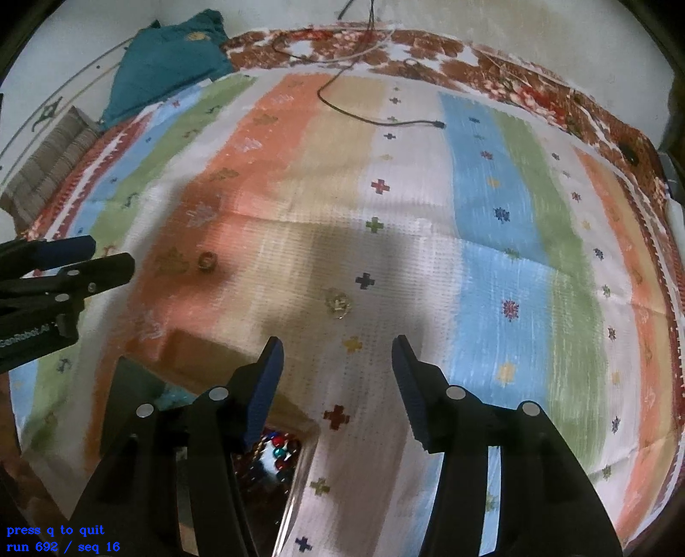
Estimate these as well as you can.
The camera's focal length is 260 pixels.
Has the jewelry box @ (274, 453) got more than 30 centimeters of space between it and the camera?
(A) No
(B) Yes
(A)
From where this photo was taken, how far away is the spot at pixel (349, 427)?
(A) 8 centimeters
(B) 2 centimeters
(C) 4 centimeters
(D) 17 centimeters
(D)
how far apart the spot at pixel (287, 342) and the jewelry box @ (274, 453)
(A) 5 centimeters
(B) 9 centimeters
(B)
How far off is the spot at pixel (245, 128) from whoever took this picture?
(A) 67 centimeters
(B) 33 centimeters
(B)
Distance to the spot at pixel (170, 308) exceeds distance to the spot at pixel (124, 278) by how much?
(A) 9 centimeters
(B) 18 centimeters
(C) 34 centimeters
(A)
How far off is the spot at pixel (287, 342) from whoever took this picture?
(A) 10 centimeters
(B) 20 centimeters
(B)
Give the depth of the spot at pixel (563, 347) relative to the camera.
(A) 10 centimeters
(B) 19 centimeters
(B)
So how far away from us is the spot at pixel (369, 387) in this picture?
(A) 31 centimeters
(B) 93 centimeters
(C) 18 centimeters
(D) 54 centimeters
(C)
